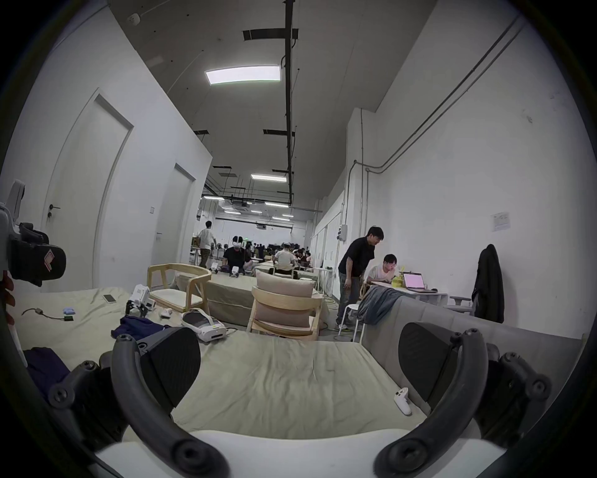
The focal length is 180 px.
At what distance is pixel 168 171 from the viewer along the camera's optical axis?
2370 millimetres

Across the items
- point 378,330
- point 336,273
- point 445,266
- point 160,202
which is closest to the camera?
point 378,330

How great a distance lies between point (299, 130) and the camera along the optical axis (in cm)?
537.1

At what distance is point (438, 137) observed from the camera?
1742mm

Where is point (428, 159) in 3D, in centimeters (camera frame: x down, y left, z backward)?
(-120.5, -197.2, -202.5)

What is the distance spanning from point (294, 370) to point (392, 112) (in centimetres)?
485.5

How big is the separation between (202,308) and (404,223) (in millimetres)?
3117

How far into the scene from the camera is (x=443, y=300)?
4.903ft

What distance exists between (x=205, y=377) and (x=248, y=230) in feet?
23.923

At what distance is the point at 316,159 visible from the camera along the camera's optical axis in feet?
23.050

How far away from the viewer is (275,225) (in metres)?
7.523

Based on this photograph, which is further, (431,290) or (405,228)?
(405,228)

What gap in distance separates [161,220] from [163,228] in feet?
0.476

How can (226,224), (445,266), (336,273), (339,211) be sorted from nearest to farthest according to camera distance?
(445,266) < (336,273) < (339,211) < (226,224)

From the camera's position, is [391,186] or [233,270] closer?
[233,270]

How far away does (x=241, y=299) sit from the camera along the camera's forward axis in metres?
1.960

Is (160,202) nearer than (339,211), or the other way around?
(160,202)

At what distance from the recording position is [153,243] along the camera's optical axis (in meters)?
2.330

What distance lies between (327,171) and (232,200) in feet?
14.899

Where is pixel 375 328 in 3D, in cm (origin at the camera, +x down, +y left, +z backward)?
(48.1, -41.5, -82.1)

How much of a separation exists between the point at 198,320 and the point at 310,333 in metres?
0.802

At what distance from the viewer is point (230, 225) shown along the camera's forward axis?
24.459 feet

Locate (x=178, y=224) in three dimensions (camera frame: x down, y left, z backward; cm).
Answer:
(-30.1, 245.2, -309.2)
